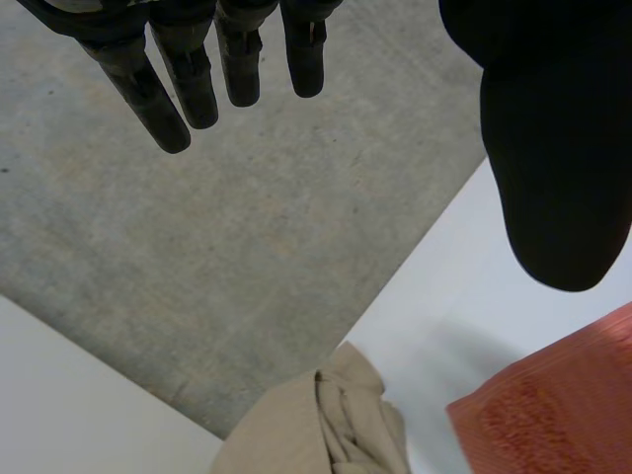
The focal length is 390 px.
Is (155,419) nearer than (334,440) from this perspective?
No

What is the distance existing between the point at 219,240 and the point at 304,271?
12.0 cm

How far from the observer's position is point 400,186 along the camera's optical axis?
0.538 metres

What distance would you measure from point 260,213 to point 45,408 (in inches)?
12.20

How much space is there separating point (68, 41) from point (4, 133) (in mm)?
134

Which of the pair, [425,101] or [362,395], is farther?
[425,101]

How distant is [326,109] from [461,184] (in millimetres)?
218

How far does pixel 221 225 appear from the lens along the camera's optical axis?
508mm

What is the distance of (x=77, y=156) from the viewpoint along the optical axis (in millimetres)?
473

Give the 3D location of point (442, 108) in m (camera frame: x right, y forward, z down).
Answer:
(0.175, 0.538, -0.184)

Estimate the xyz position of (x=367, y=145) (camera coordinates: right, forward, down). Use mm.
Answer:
(69, 526, -128)

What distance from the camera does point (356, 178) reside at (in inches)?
20.78

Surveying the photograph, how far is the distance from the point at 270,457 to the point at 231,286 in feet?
0.805

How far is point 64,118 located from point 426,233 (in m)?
0.488

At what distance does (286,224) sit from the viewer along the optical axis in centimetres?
52.0

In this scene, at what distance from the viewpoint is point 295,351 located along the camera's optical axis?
542mm

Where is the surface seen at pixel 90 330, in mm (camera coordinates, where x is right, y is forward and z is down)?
(-291, 494, 116)

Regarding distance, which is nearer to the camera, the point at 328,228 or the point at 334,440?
the point at 334,440

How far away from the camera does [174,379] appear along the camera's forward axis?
20.34 inches

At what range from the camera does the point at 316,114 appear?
51.1 cm

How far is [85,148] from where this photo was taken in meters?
0.473
